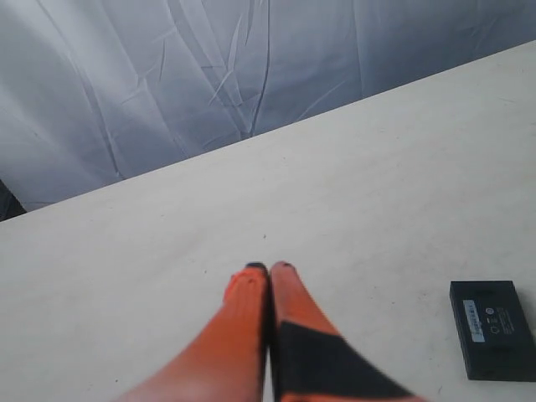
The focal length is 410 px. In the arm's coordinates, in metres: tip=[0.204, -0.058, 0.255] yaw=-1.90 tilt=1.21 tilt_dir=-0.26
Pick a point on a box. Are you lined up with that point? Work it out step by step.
Box: pixel (493, 328)
Going straight down, the gripper lands: below the image
Gap right in the image ≈ 0.145 m
Gap up in the image ≈ 0.113 m
Image right, in the arm's axes = (cos(yaw), sin(yaw)) = (cos(-1.90), sin(-1.90)) = (-0.323, -0.946)
Image up, in the arm's axes = (-sin(yaw), cos(yaw)) = (0.946, -0.323)
Move = gap right × image right + gap up × image up = 0.145 × (-0.323, -0.946) + 0.113 × (0.946, -0.323) = (0.060, -0.174) m
New position = tip + move = (0.204, -0.058) + (0.060, -0.174) = (0.264, -0.232) m
Distance to move = √(0.060² + (-0.174)²) = 0.184 m
Lined up (within 0.02 m)? 0.184 ≥ 0.02, so no
